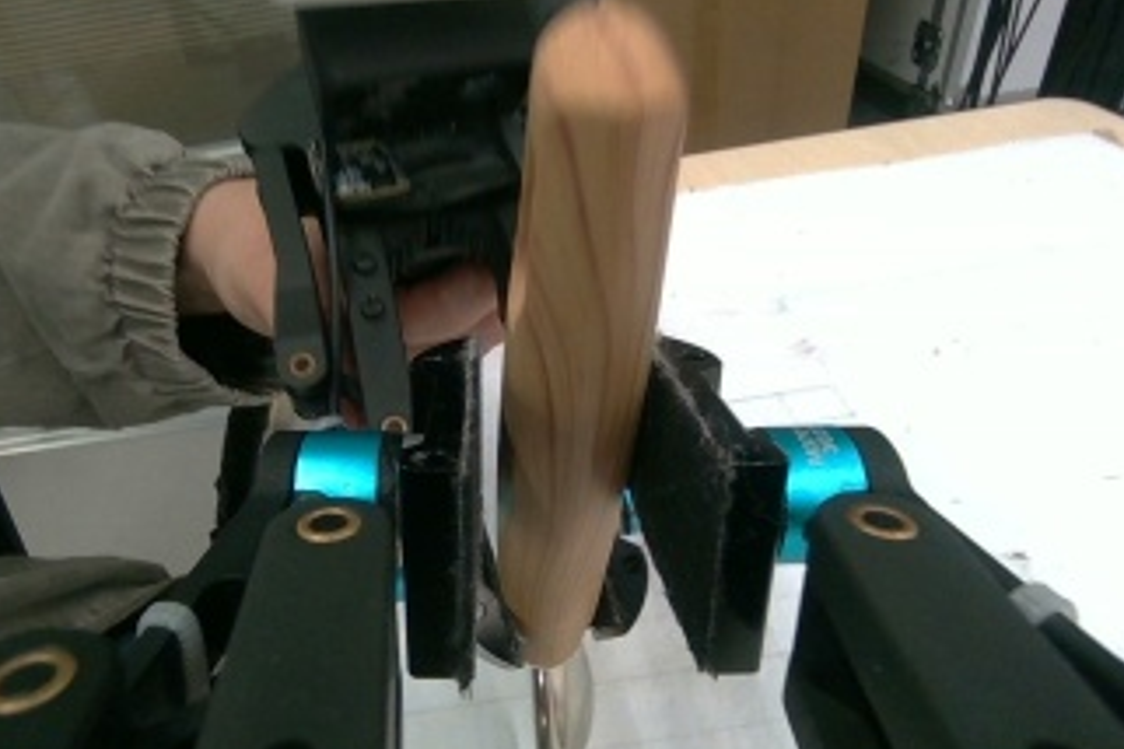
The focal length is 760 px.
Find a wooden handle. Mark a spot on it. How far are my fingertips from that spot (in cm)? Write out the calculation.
Where the fingertips would meet: at (540, 417), depth ≈ 11.2 cm
Wooden handle: at (607, 124), depth ≈ 7.0 cm
Forward = object depth - fingertip depth = 7.0 - 11.2 = -4.2 cm
Right of the fingertips ≈ 0.3 cm
Down from the fingertips ≈ -2.9 cm
Total distance = √(forward² + right² + down²) = √((-4.2)² + 0.3² + (-2.9)²) = 5.1 cm
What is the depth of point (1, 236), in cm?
28.5
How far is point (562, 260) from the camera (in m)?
0.077
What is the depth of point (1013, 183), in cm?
44.8
